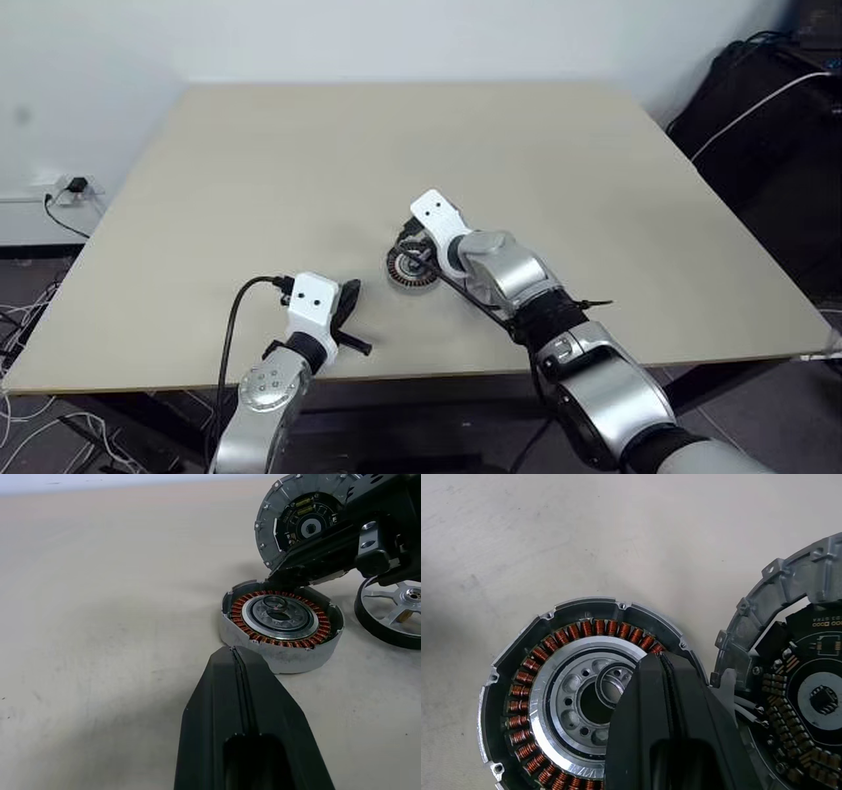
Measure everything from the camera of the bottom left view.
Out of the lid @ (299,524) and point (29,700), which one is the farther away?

lid @ (299,524)

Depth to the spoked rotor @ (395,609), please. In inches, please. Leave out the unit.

8.3

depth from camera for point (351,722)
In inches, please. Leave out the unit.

6.0

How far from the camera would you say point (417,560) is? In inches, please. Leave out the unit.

5.6

